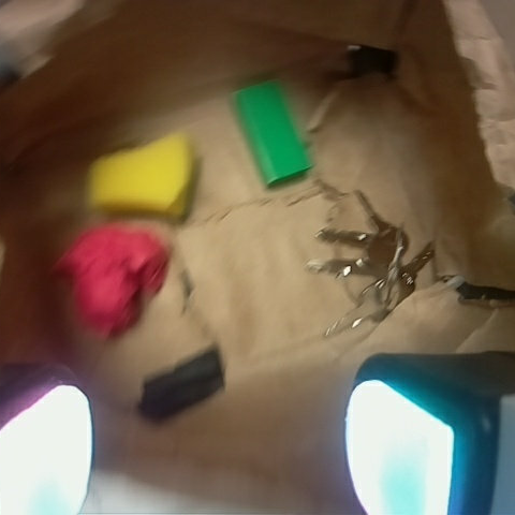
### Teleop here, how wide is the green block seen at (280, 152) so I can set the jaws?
Something like 2.9 cm.

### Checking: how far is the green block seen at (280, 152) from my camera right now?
Roughly 21.4 cm.

